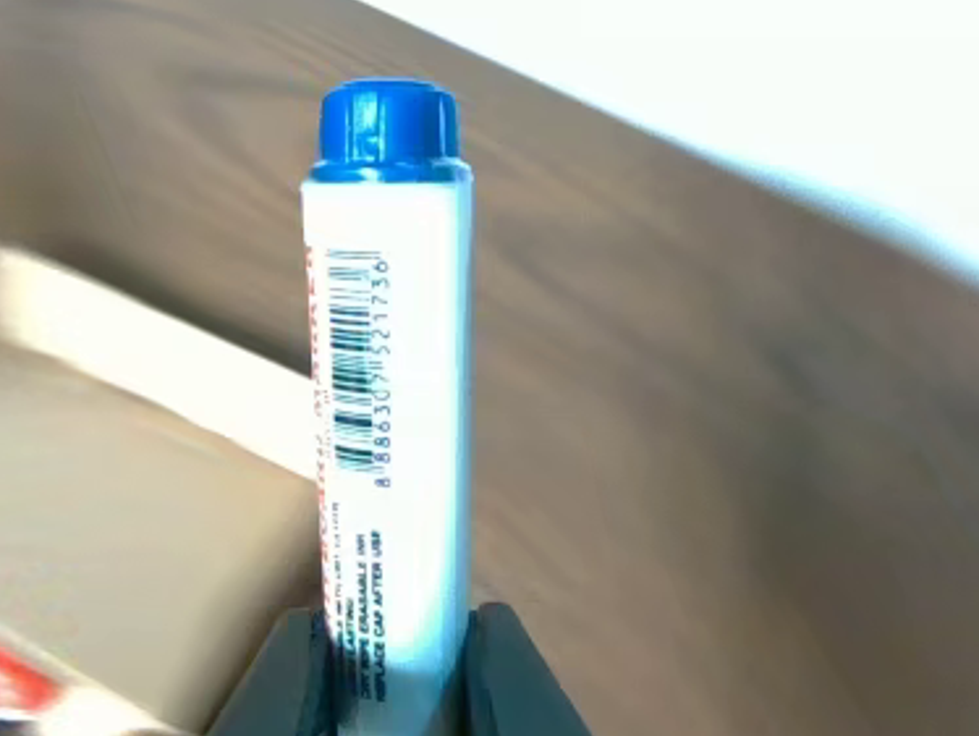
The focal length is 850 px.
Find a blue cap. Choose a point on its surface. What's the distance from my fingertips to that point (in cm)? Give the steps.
Where the fingertips would meet: pixel (404, 672), depth ≈ 9.5 cm
Blue cap: pixel (388, 127), depth ≈ 6.7 cm
Forward = object depth − fingertip depth = 6.7 − 9.5 = -2.8 cm
Right of the fingertips ≈ -0.1 cm
Down from the fingertips ≈ -5.3 cm
Distance = √(forward² + right² + down²) = √((-2.8)² + (-0.1)² + (-5.3)²) = 6.0 cm
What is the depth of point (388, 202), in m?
0.067
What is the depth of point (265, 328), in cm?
40.1
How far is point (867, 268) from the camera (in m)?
0.423
